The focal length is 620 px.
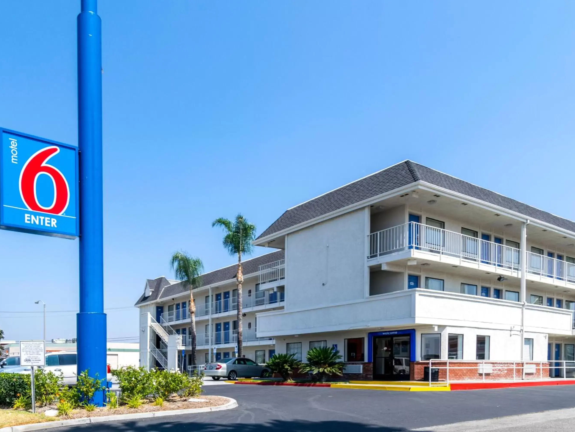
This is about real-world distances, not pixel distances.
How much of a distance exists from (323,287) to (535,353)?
11.1 metres

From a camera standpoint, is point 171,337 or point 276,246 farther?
point 171,337

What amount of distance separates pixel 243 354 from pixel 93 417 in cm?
3541

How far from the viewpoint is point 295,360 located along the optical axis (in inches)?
1189

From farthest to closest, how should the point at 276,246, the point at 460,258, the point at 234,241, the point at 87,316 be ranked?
the point at 234,241, the point at 276,246, the point at 460,258, the point at 87,316

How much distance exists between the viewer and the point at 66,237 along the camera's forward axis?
15374 millimetres

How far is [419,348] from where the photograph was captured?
2636 cm

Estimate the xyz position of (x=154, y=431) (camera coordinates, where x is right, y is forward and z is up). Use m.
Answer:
(-2.57, 11.91, -4.15)

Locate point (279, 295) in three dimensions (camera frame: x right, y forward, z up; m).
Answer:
(-0.55, 44.20, -5.67)

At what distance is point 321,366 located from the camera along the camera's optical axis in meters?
28.2

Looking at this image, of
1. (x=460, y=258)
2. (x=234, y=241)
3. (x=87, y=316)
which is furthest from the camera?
(x=234, y=241)

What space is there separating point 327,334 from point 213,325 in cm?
2526

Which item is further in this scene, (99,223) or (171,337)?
(171,337)

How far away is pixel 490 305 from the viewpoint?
28397 mm

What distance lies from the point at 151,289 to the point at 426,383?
4645 cm

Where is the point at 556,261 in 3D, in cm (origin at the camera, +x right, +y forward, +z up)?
(1581, 3605, -266)

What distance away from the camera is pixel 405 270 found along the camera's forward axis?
29.0 meters

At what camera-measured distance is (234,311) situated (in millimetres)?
50770

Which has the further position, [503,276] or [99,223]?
[503,276]

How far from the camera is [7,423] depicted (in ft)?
41.9

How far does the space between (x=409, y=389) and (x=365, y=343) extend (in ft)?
20.8

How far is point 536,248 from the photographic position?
3687 centimetres

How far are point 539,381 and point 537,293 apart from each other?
11601 mm
